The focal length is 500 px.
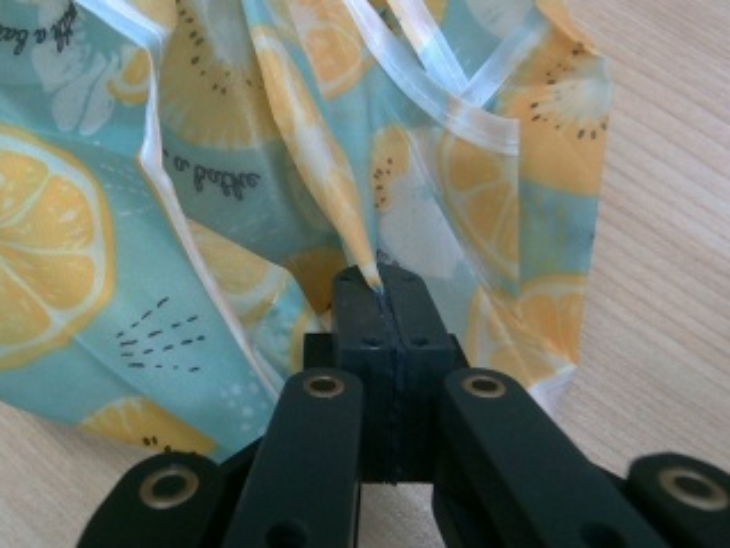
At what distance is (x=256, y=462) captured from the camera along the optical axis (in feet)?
0.185

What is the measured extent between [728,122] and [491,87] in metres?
0.082

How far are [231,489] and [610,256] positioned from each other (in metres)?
0.113

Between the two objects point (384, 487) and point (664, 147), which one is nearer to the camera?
point (384, 487)

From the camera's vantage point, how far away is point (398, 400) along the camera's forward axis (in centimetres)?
8.0

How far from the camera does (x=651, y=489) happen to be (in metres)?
0.057

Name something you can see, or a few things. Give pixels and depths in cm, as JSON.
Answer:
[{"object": "bag", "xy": [325, 170], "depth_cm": 11.0}]

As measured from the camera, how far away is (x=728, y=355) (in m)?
0.128

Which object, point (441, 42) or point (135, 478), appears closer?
point (135, 478)

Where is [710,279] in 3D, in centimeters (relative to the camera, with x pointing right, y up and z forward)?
(9.0, -0.2, 13.5)

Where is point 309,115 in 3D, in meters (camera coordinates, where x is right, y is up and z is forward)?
(-0.013, 0.037, 0.114)

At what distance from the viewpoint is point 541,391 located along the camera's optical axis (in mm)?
100

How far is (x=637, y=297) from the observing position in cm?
13.1

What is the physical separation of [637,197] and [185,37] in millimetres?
125

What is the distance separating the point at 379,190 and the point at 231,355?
2.04 inches

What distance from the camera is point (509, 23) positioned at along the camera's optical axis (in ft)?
0.436

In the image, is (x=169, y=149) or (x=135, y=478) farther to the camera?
(x=169, y=149)

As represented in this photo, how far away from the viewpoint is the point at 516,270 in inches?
4.36
